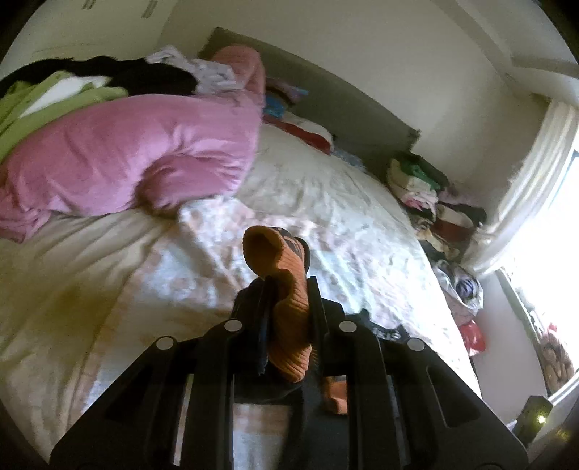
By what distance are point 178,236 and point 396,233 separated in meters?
0.974

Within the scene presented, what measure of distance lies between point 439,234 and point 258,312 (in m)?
1.949

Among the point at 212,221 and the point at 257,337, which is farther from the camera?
the point at 212,221

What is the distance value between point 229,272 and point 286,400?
0.226m

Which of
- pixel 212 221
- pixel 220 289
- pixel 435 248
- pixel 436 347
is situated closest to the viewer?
pixel 220 289

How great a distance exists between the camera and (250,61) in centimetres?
124.3

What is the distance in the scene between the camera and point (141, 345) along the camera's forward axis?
20.5 cm

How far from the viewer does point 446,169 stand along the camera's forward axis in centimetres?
202.9

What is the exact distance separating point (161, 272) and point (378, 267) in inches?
23.81

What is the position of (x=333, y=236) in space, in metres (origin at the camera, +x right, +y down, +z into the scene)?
(0.133, 0.020, 0.652)

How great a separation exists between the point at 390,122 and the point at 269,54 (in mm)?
1231

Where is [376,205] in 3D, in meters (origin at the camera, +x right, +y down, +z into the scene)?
(0.488, -0.137, 1.175)

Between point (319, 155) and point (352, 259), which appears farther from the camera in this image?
point (319, 155)

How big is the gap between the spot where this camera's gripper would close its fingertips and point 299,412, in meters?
0.231

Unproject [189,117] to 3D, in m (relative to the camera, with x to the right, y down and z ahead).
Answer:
(-0.208, -0.236, 0.392)

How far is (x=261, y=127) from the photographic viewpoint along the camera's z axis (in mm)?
1276

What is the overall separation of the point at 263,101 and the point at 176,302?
1.506m

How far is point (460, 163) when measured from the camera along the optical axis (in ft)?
6.400

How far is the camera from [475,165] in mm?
1920

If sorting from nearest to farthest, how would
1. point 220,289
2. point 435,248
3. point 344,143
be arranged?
point 220,289 < point 435,248 < point 344,143

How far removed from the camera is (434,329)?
53.9 cm

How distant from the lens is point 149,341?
0.215m

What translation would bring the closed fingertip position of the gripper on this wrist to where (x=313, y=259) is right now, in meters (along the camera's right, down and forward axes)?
(0.057, 0.033, 0.378)

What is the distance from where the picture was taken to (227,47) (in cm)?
121.0

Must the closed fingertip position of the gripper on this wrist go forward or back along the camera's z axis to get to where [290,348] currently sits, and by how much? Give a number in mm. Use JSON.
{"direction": "back", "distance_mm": 45}

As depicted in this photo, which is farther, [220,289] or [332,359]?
[220,289]

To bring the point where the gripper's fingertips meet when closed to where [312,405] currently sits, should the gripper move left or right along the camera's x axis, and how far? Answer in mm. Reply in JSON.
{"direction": "right", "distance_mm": 31}
